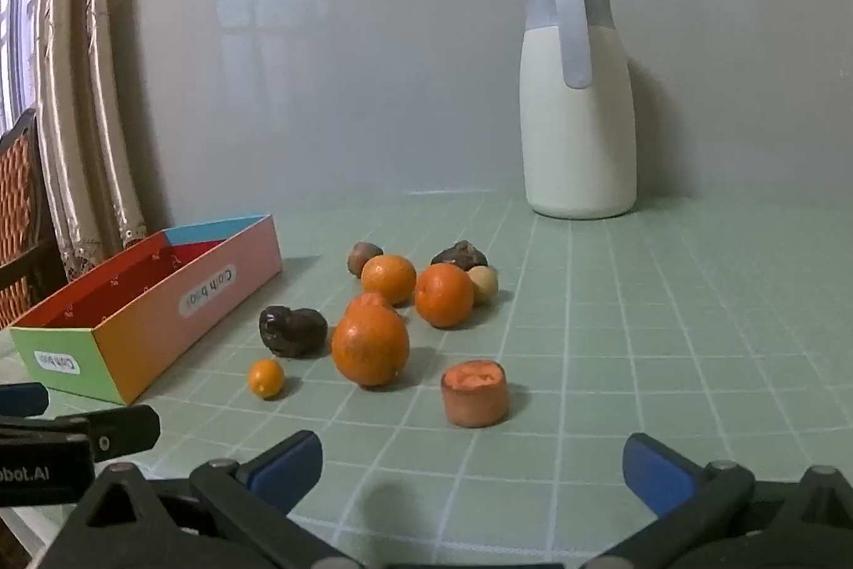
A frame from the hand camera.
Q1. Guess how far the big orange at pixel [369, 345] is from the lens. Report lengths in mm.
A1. Roughly 222 mm from the viewpoint.

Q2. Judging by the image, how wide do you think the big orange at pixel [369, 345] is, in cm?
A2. 3.9 cm or so.

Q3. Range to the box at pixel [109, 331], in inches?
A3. 8.8 in.

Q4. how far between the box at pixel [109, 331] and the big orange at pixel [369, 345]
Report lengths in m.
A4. It comes to 0.177 m.

